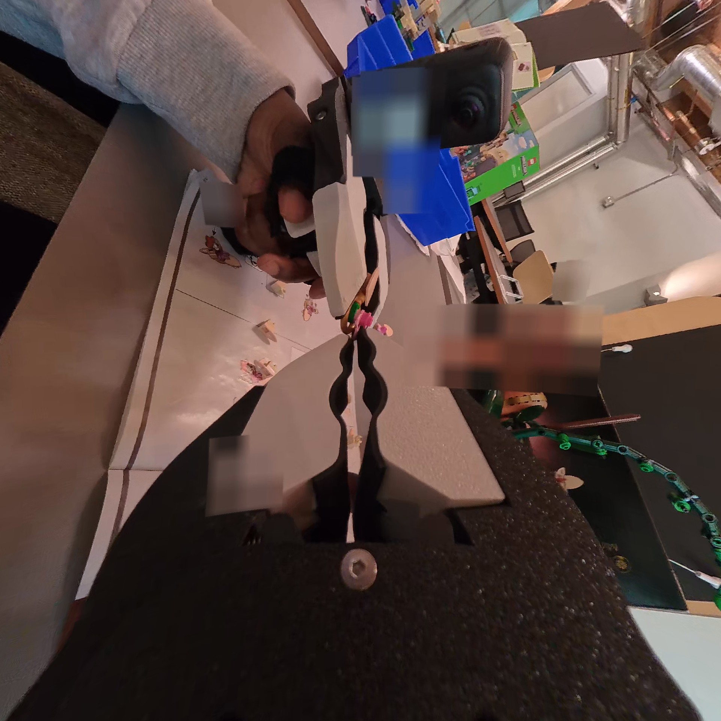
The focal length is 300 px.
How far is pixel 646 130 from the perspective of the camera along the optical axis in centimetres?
444.2

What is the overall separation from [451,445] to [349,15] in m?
0.969

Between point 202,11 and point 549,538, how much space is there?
274 millimetres

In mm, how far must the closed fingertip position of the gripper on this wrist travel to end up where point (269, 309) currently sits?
117

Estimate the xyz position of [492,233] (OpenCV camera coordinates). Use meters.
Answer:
(1.059, -1.020, 2.428)

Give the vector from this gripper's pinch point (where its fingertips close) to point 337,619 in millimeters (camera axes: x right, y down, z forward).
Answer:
(-2, 48, -99)

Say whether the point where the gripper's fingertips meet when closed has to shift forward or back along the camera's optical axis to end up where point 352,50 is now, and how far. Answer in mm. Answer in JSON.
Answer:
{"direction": "forward", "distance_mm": 322}

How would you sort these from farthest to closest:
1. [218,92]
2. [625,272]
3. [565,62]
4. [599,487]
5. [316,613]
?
[625,272] → [565,62] → [599,487] → [218,92] → [316,613]

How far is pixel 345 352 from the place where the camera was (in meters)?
0.113

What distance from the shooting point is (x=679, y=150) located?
12.502 feet

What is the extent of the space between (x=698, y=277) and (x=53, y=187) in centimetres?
596.2

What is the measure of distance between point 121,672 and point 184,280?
187 millimetres

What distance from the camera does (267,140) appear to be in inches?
6.90

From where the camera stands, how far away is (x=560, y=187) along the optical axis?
16.294 ft

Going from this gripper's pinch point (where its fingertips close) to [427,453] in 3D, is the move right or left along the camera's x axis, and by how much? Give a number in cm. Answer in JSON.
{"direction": "right", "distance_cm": 1.8}

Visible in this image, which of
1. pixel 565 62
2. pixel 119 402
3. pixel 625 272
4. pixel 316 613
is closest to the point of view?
pixel 316 613

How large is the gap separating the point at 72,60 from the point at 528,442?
44.1 centimetres

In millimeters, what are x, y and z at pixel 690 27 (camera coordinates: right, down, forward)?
(3687, -3720, 3381)

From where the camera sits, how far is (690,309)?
398 millimetres

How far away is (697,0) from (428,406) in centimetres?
579.0

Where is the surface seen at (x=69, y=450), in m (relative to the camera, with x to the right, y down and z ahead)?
(-0.119, 0.037, 0.123)

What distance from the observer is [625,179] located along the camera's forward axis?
14.603 ft

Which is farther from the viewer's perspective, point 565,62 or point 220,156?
point 565,62

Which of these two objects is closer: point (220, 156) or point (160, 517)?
point (160, 517)

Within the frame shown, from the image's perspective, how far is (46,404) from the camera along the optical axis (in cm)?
12.2

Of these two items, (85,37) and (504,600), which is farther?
(85,37)

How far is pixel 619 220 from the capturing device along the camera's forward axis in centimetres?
435.3
